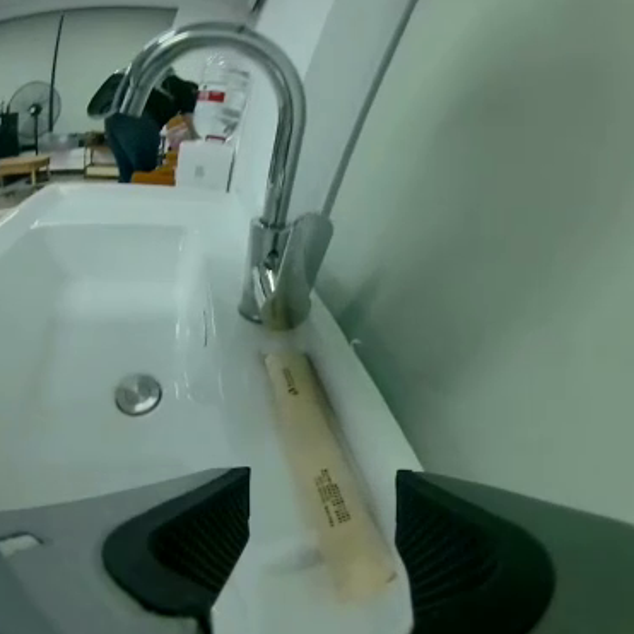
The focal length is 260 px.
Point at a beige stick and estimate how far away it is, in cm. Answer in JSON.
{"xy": [356, 551], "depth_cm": 14.6}
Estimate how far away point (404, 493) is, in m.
0.080
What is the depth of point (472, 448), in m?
0.244
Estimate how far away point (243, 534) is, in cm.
8.8
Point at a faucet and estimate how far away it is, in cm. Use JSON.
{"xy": [287, 250], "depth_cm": 17.2}
